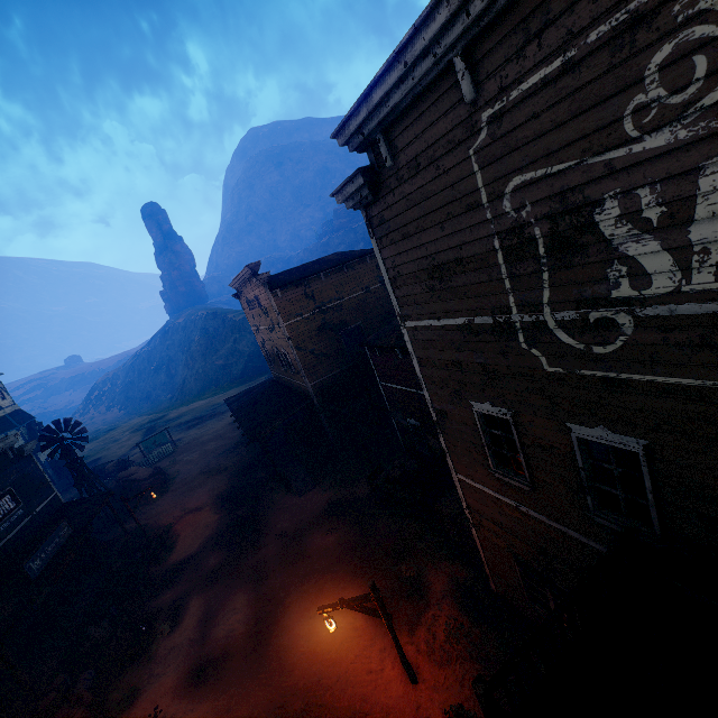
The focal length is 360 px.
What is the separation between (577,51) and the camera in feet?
11.1

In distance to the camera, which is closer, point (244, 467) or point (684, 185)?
point (684, 185)

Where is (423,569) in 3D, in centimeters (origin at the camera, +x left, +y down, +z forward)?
(-229, 746, 1273)

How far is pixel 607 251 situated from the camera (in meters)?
3.90

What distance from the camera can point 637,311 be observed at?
388 cm

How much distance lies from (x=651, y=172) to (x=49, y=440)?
3090 centimetres

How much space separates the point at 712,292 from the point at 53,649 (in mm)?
22421

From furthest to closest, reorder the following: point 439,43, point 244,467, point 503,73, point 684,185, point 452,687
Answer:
point 244,467 > point 452,687 > point 439,43 > point 503,73 > point 684,185

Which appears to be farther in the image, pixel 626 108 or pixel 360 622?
pixel 360 622

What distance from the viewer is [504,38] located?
3.88 m

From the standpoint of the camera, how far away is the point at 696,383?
3705 mm

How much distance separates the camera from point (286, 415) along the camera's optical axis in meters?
21.6

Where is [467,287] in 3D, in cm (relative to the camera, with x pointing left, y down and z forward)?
(-178, -117, 590)

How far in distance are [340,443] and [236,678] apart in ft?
43.0

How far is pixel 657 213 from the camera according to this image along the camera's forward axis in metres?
3.40

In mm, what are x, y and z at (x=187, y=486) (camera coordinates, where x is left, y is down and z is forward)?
(12964, 9649, 27203)

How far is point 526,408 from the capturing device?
5906 mm

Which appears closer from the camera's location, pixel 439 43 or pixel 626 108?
pixel 626 108

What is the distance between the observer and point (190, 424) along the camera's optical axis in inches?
1780

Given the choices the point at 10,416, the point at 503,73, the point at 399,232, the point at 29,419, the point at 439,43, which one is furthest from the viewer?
the point at 29,419

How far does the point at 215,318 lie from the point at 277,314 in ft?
181

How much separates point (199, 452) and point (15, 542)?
57.2ft

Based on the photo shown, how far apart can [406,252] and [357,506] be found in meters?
14.1
